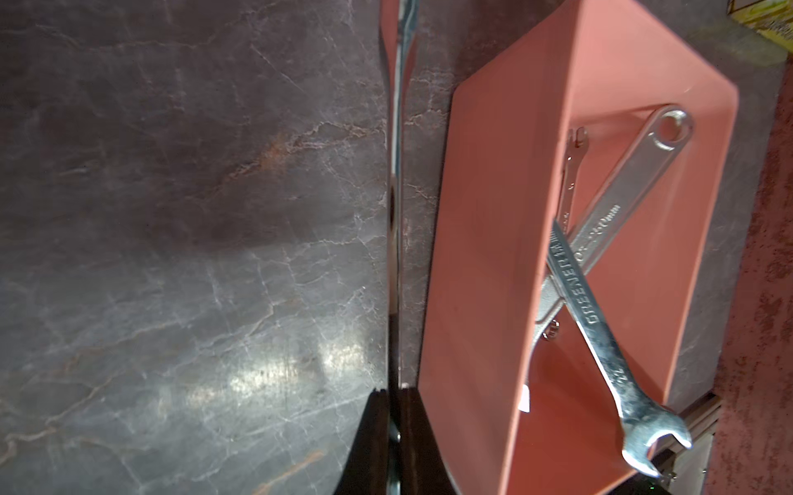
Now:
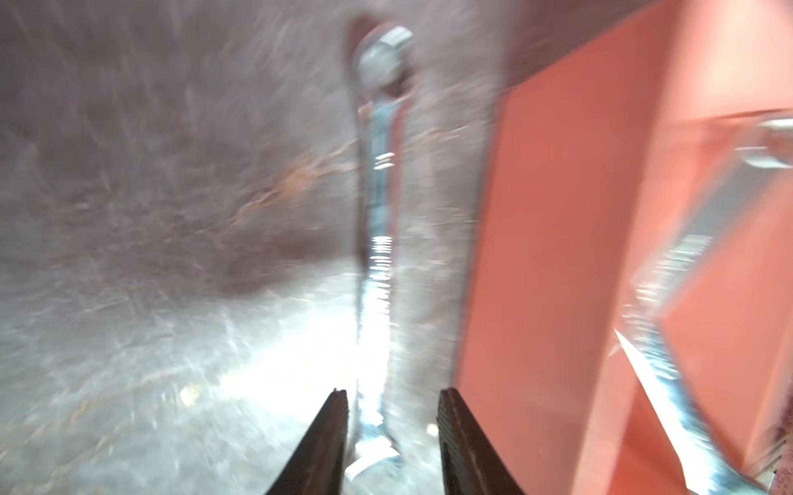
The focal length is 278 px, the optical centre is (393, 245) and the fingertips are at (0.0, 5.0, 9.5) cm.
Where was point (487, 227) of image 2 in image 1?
[442, 203]
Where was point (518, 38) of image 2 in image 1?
[464, 41]
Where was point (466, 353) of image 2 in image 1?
[427, 316]
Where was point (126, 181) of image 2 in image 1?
[120, 149]
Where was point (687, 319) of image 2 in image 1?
[606, 277]
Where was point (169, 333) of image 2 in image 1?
[159, 290]
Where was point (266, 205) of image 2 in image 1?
[248, 176]
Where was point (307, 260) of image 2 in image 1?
[285, 227]
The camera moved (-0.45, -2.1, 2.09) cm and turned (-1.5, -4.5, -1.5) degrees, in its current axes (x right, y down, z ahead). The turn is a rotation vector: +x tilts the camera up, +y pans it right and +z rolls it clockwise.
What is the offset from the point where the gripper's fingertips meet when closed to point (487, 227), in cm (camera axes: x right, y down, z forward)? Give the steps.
In image 1: (442, 203)
Lens distortion: small
Without the rotation = (442, 203) rotated by (1.5, 4.5, 1.5) degrees = (466, 196)
Disparity in y = 196 - 227 = -31 px
Pixels from centre = 196 - 245 = -49 px
Depth = (focal length * move down - pixels from centre * move ahead) / disparity = (278 * (-2.1) - (-49) * 2.09) / (-31) = (-583.8 - (-102.41)) / (-31) = -481.39 / (-31) = 15.5 cm
Right of the camera = (x - centre x) * depth / focal length = (487 - 393) * 15.5 / 278 = 5.2 cm
Down from the camera = (y - centre y) * depth / focal length = (227 - 245) * 15.5 / 278 = -1.0 cm
Offset = (right, down, depth) - fingertips = (5.2, -1.0, 15.5) - (0.0, 5.0, 9.5) = (5.2, -6.0, 6.0) cm
Would the fingertips close on that exact spot? no
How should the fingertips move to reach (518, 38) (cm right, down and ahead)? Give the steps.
In image 1: (464, 41)
Lens distortion: small
Without the rotation = (464, 41) rotated by (1.5, 4.5, 1.5) degrees = (495, 27)
Disparity in x = 495 - 518 = -23 px
Pixels from centre = 495 - 393 = 102 px
Depth = (focal length * move right - pixels from centre * move ahead) / disparity = (278 * (-0.45) - 102 * 2.09) / (-23) = (-125.1 - 213.18) / (-23) = -338.28 / (-23) = 14.7 cm
Right of the camera ~ 6.7 cm
Down from the camera ~ -10.3 cm
Offset = (right, down, depth) - fingertips = (6.7, -10.3, 14.7) - (0.0, 5.0, 9.5) = (6.7, -15.3, 5.2) cm
Would the fingertips close on that exact spot? no
